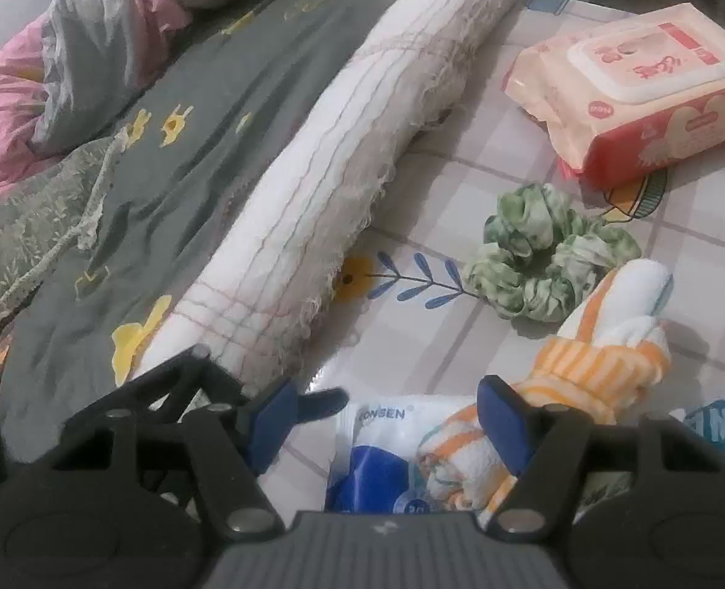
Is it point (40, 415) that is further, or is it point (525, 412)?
point (40, 415)

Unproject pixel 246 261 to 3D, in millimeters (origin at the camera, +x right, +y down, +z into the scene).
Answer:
(-71, -20, 274)

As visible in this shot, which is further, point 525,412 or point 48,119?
point 48,119

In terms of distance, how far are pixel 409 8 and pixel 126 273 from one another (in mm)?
358

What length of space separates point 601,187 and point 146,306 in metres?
0.315

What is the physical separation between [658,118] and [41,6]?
109.03 inches

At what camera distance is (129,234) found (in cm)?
41.1

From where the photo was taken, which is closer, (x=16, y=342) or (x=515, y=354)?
(x=515, y=354)

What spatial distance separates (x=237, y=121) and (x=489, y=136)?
252mm

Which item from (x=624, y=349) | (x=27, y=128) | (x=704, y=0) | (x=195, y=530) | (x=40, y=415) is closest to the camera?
(x=195, y=530)

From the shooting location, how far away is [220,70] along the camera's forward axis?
0.561 meters

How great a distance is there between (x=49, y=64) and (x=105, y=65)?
11.6 centimetres

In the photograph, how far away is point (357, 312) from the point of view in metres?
0.291

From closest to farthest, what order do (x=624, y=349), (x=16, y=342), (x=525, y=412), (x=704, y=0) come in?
(x=525, y=412) → (x=624, y=349) → (x=16, y=342) → (x=704, y=0)

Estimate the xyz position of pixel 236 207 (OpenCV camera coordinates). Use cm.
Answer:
(-8.9, -6.0, 31.1)

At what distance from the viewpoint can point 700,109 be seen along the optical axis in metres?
0.206

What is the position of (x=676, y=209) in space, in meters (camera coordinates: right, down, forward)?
(0.194, -0.052, 0.233)

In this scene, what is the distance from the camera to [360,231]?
288 mm

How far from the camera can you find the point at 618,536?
49mm

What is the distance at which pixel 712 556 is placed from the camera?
4.0 centimetres

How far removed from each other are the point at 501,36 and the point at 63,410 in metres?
0.496

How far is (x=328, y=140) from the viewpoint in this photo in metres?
0.294

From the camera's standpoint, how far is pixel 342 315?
0.964 feet
